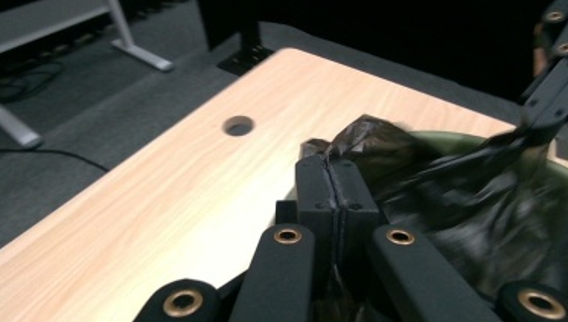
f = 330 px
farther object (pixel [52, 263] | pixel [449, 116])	Pixel [449, 116].
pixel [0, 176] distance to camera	136.7 cm.
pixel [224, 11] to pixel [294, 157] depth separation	107.7 cm.
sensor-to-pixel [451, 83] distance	155.4 cm.
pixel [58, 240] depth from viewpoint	39.6 cm.
